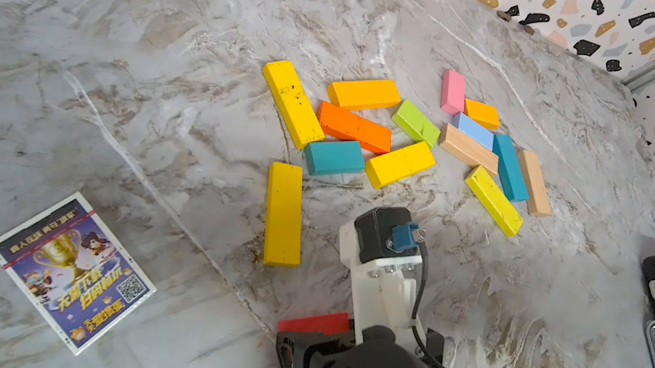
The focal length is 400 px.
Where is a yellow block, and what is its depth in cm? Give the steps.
Location: (293, 105)
Endpoints: (275, 62), (310, 142)
Size in the image = √((310 - 275)² + (142 - 62)²) = 87 px
Real size ≈ 8.8 cm
Depth = focal length · real size / size in the image = 400 · 8.8 / 87 = 40.5 cm
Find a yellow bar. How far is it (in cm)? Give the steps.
Location: (480, 181)
Endpoints: (473, 171), (518, 231)
Size in the image = √((518 - 473)² + (231 - 171)²) = 75 px
Real size ≈ 9.2 cm
Depth = focal length · real size / size in the image = 400 · 9.2 / 75 = 49.1 cm
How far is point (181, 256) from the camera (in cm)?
32.3
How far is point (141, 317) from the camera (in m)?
0.296
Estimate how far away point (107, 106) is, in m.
0.336
